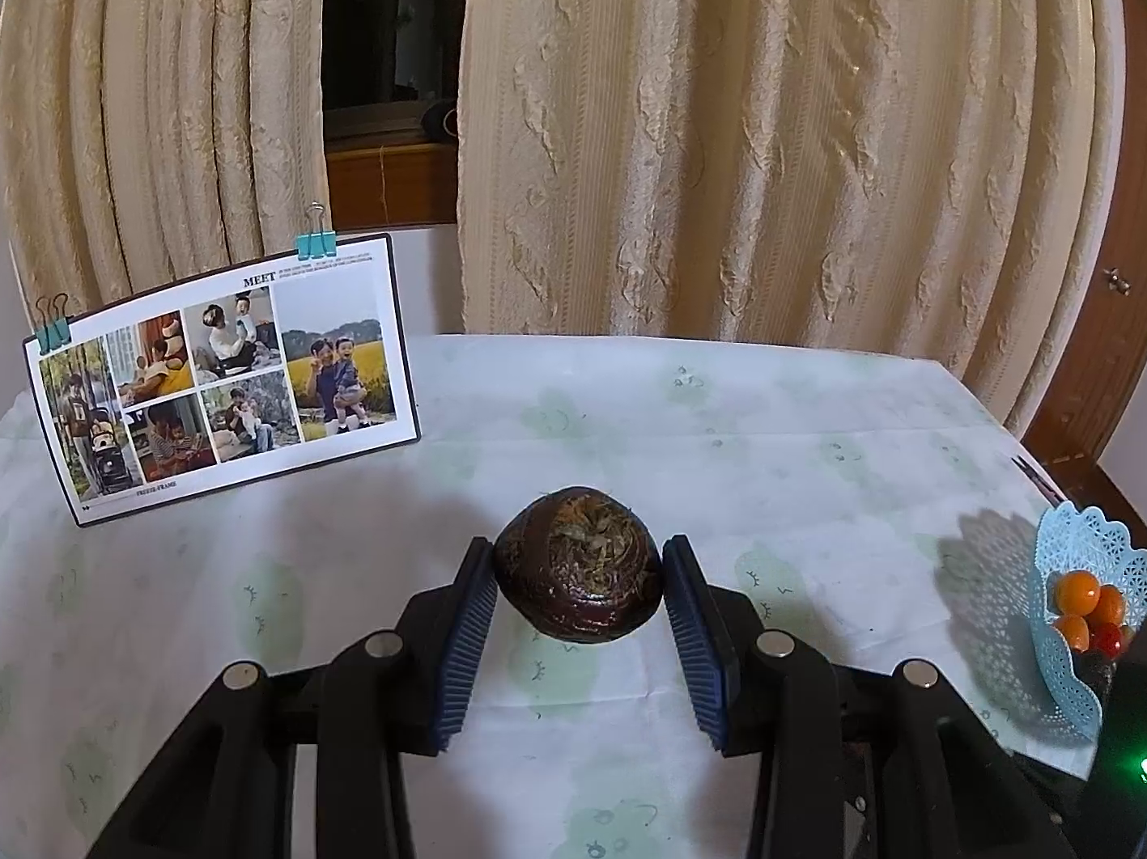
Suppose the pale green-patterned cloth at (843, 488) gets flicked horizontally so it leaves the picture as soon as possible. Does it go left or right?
right
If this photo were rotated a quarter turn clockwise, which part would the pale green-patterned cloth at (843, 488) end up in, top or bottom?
bottom
